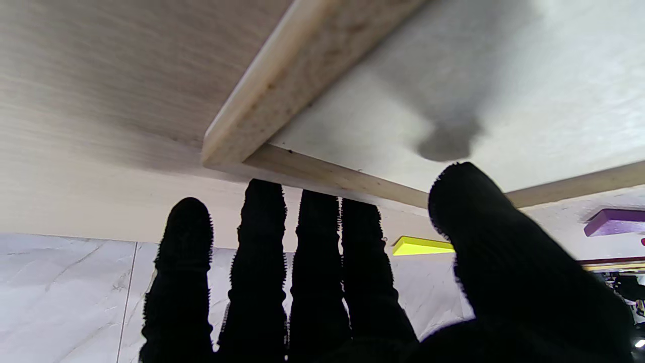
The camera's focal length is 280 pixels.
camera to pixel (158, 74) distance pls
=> Looks like 0.068 m.
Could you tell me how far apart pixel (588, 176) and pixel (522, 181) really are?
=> 0.026 m or so.
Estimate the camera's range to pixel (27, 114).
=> It's roughly 0.082 m from the lens.
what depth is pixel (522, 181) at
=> Estimated at 0.130 m.
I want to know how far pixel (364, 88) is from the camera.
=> About 0.062 m.
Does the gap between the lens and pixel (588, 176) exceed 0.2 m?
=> No
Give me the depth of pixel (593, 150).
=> That's 0.101 m.
